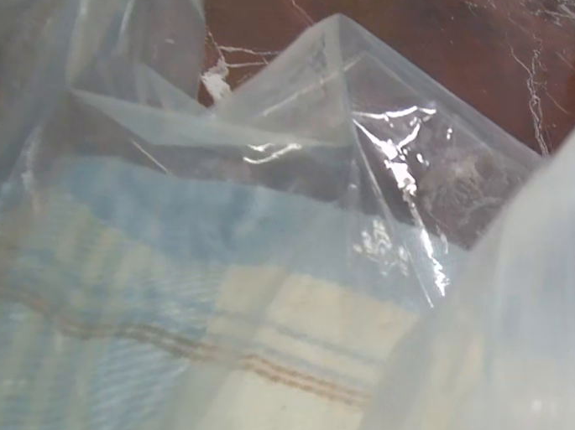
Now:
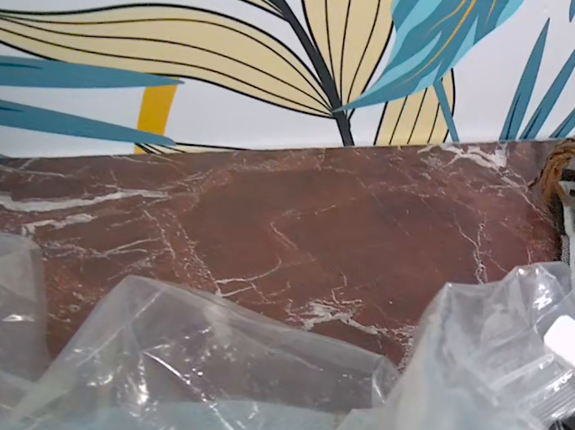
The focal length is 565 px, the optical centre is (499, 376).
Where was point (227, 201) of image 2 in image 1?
out of view
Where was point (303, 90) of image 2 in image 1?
out of view
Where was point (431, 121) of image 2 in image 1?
out of view
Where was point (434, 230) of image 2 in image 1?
[482, 45]
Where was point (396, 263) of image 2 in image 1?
[438, 73]
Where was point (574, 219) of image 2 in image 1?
out of view
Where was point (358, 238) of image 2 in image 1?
[393, 34]
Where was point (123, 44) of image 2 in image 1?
out of view
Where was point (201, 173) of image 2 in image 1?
out of view
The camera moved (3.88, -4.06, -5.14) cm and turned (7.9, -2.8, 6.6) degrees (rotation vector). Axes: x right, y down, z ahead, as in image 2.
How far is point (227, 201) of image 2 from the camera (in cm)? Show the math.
Match in image 1: out of view, so can't triangulate
Depth by eye ≈ 39.7 cm
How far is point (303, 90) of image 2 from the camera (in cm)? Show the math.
Match in image 1: out of view, so can't triangulate
Depth by eye ≈ 45.9 cm
